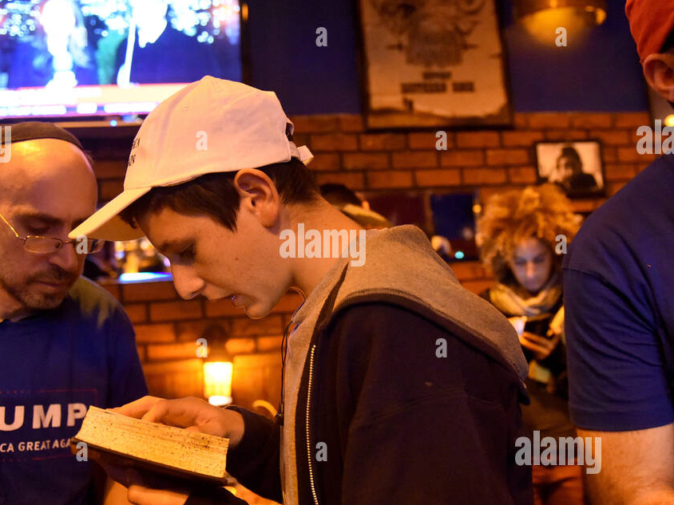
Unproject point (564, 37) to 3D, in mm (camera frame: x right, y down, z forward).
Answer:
(1311, -1238, 3988)

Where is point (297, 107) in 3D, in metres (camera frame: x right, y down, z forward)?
(-0.21, -0.78, 3.65)

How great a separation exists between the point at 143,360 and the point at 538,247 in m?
1.95

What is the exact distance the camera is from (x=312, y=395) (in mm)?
982

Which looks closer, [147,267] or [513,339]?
[513,339]

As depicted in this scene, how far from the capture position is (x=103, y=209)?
1.22 meters

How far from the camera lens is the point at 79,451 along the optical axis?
4.97 ft

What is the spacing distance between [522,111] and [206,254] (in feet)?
10.3

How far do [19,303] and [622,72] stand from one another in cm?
372

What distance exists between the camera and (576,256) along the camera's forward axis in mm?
1249

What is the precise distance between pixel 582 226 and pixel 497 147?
262cm

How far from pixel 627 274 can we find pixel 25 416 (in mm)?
1299

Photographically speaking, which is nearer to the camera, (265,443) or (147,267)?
(265,443)

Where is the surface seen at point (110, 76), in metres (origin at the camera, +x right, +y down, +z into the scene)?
(-1.10, -0.85, 3.30)

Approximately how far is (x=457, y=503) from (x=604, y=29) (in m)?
3.97

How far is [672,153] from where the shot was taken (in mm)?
1313

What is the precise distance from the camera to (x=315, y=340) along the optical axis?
3.24 feet

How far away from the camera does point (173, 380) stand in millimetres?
3358

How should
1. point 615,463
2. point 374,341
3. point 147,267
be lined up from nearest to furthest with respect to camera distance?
point 374,341 → point 615,463 → point 147,267

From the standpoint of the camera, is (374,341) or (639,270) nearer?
(374,341)

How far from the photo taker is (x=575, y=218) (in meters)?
3.15

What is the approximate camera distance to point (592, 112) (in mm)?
4017

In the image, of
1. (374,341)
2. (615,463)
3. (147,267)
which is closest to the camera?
(374,341)
